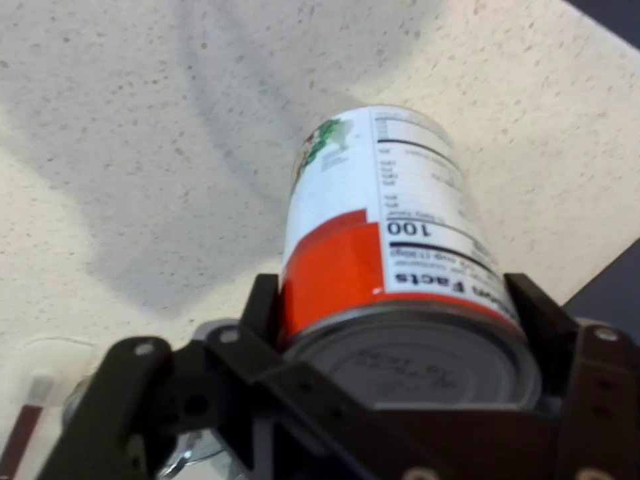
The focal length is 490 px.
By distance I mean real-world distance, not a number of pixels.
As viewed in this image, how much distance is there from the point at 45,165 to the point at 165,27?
113 mm

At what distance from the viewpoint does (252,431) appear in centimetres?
10.4

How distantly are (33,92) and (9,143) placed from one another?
0.122ft

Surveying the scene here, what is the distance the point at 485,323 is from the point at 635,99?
0.920 feet

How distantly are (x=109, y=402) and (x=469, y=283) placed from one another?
0.089 meters

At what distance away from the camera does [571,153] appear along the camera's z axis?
345 millimetres

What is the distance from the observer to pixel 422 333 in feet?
0.407

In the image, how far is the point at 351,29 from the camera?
26.4 centimetres

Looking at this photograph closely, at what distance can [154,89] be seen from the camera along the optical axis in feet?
0.877

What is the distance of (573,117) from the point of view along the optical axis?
12.81 inches

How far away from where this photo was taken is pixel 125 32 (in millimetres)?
247

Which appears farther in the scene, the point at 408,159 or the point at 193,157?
the point at 193,157

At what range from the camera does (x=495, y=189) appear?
1.160ft

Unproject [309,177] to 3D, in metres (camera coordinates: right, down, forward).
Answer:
(-0.004, -0.022, 0.174)

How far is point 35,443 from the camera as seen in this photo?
18.81 inches

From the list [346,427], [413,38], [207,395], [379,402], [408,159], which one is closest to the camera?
[346,427]

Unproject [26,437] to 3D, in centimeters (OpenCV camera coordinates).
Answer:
(-28.6, 19.3, 46.2)

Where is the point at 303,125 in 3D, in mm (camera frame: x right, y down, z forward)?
(-10, -70, 296)

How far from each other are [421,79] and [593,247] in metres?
0.227

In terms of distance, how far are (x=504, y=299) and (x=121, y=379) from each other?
0.322 feet

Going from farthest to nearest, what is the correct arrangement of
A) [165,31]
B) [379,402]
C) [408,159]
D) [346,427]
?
[165,31], [408,159], [379,402], [346,427]

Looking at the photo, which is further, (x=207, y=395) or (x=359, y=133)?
(x=359, y=133)

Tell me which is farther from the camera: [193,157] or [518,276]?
[193,157]
